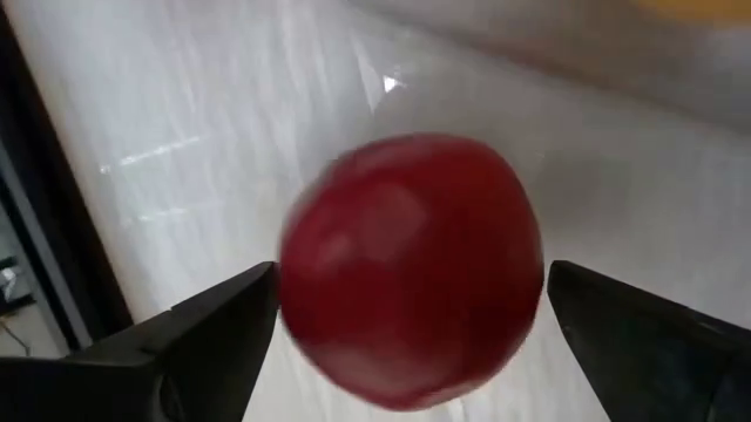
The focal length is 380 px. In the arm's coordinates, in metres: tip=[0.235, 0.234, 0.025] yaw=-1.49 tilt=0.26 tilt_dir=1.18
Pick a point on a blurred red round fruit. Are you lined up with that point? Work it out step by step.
Blurred red round fruit: pixel (411, 270)
Going straight down, the gripper lands at: (414, 280)
Error right in the image ~ 0.003 m
Error up in the image ~ 0.012 m
Image right, in the arm's axes = (cos(yaw), sin(yaw)) = (cos(-1.49), sin(-1.49)) = (0.081, -0.997)
Image up, in the arm's axes = (-sin(yaw), cos(yaw)) = (0.997, 0.081)
Move = error right * image right + error up * image up = 0.003 * (0.081, -0.997) + 0.012 * (0.997, 0.081) = (0.012, -0.002) m
Goal = tip + move = (0.235, 0.234) + (0.012, -0.002) = (0.247, 0.232) m
Distance to move = sqrt(0.012**2 + (-0.002)**2) = 0.012 m
Lined up (within 0.02 m)? 0.012 < 0.02, so yes
